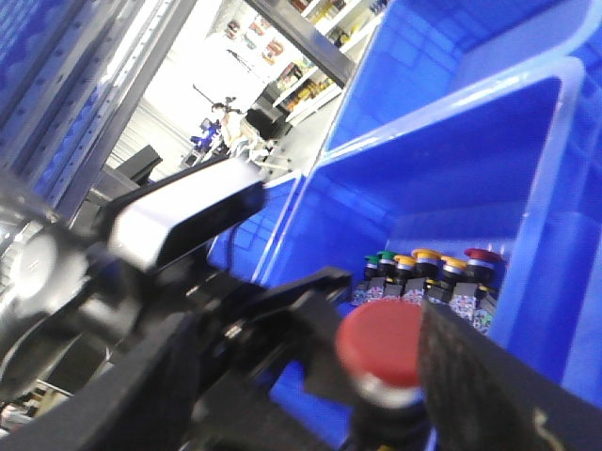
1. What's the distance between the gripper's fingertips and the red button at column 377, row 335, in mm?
44mm.
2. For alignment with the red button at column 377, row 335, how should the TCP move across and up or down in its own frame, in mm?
Right: 23mm, down: 20mm.
